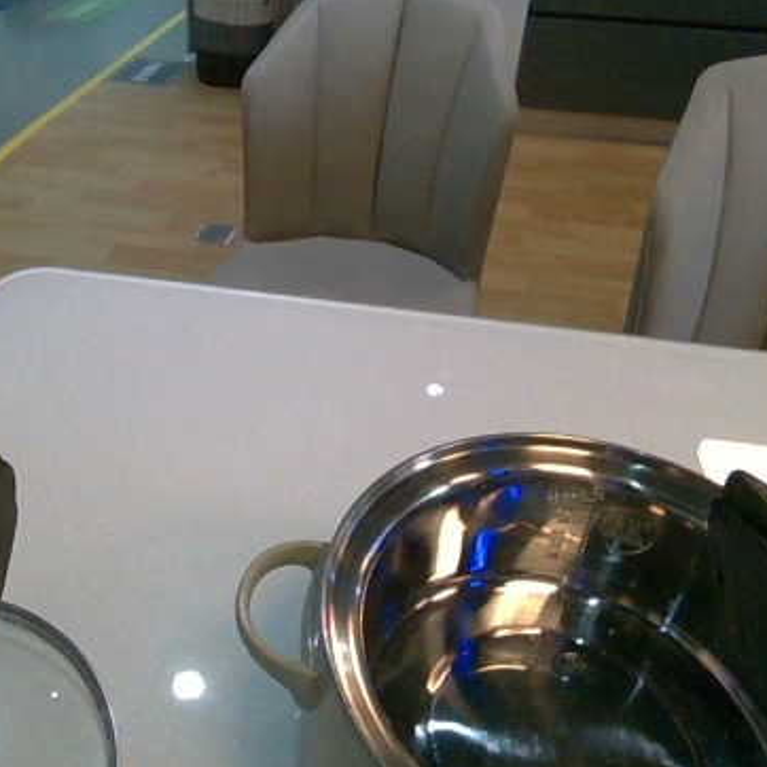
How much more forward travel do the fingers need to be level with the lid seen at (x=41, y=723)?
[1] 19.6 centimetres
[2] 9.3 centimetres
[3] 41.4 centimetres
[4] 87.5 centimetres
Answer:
1
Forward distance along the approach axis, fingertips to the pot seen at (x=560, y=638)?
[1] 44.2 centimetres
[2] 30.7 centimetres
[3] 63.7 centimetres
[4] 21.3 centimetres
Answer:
4
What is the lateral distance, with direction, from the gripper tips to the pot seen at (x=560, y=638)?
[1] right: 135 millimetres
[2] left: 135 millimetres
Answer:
1
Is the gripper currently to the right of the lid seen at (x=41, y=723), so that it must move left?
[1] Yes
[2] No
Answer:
1
